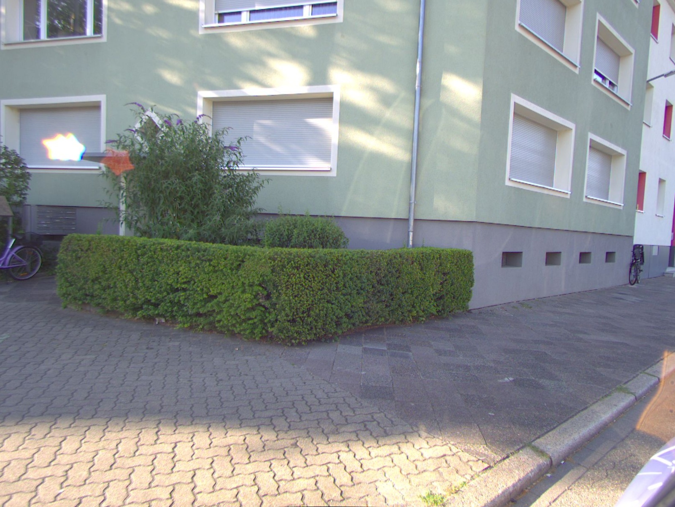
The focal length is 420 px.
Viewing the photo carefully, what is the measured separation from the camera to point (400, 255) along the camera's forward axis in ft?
19.8

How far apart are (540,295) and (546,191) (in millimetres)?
2255

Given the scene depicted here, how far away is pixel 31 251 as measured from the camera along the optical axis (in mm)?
7865

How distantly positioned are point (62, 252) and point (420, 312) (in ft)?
17.0

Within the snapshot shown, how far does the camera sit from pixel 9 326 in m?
4.87

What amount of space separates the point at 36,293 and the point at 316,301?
503 cm

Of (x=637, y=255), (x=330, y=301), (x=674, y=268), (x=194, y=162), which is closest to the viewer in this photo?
(x=330, y=301)

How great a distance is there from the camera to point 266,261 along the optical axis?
481 centimetres

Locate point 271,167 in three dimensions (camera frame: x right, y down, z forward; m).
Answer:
(-1.36, -1.68, 8.51)

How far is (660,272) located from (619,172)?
23.3ft

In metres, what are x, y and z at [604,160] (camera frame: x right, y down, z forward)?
(7.85, -2.63, 12.43)

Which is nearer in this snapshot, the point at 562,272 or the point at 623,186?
the point at 562,272

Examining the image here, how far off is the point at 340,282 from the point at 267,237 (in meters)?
1.58

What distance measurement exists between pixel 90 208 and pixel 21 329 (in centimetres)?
570

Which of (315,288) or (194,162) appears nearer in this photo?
(315,288)

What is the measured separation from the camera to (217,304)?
195 inches

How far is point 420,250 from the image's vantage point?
644 cm

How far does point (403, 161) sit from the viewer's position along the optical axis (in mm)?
7914

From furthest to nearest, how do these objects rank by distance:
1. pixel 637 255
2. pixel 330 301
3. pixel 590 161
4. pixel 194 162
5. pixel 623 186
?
pixel 637 255 → pixel 623 186 → pixel 590 161 → pixel 194 162 → pixel 330 301

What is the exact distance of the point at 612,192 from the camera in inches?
514

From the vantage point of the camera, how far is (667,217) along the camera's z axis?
57.2 feet

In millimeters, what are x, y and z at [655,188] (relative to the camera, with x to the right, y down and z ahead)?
(11949, -2360, 15947)
